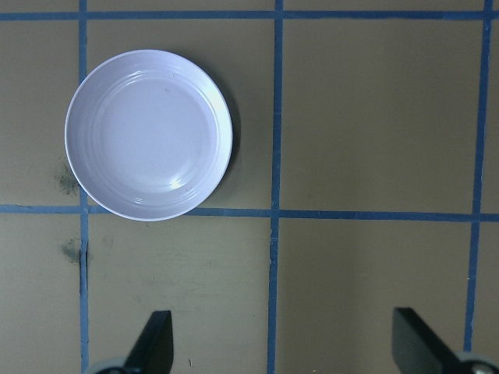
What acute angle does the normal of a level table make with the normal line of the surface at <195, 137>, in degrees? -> 1 degree
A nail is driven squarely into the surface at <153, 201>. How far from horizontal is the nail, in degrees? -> 62 degrees
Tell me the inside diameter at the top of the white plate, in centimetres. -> 19 centimetres
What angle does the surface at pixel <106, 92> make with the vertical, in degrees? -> 60 degrees
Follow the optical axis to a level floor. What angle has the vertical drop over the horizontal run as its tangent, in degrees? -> 85 degrees
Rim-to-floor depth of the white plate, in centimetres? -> 2 centimetres
